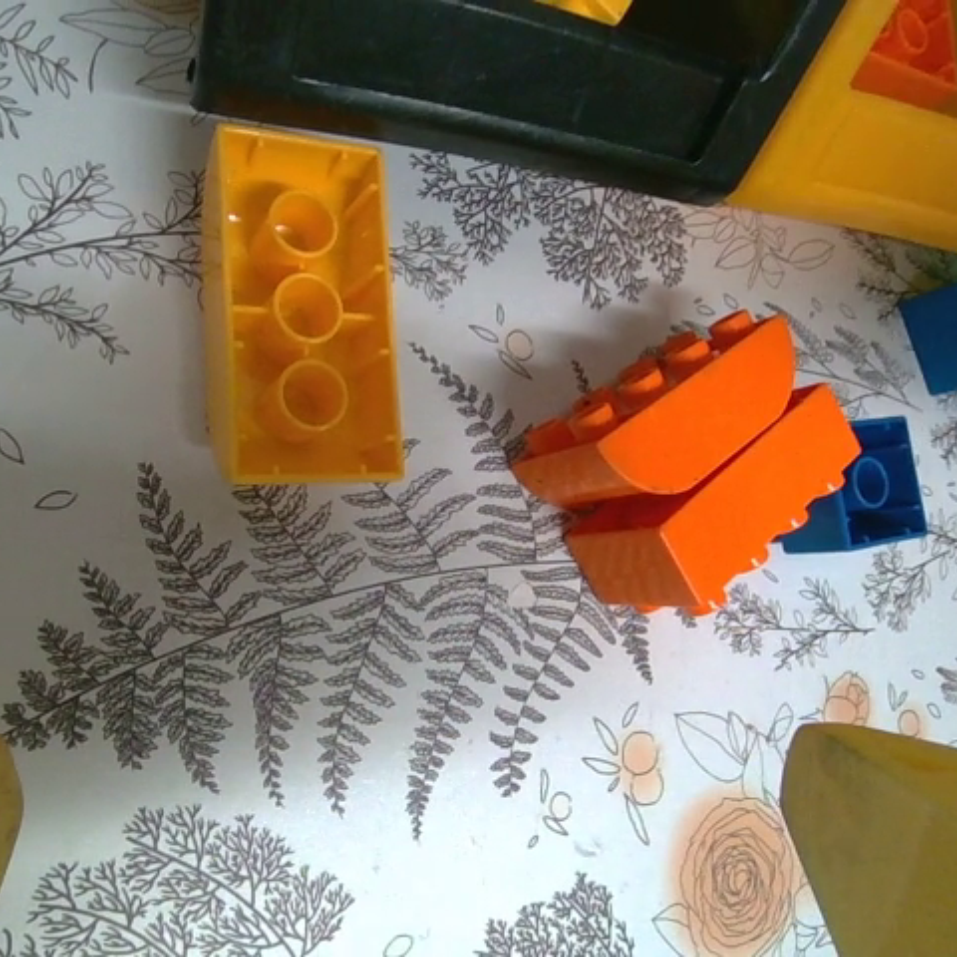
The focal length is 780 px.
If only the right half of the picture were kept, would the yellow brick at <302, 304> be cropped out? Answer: yes
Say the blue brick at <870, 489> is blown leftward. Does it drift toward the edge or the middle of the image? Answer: the middle
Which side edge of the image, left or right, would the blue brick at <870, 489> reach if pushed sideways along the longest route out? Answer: left
